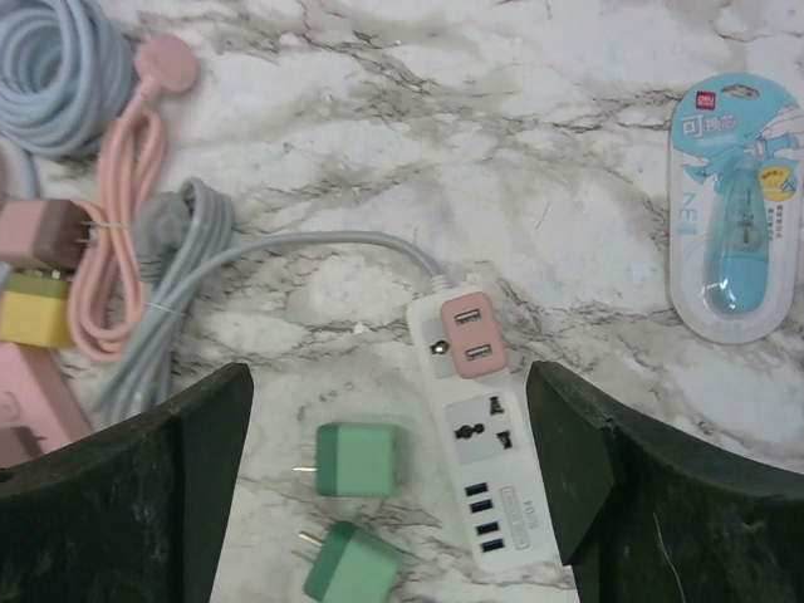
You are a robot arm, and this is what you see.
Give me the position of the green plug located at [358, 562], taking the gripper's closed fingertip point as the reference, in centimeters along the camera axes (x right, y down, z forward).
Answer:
(-2.6, 12.7, 15.8)
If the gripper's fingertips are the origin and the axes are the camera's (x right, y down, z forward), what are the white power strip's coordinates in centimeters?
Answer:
(4.1, 3.8, 15.7)
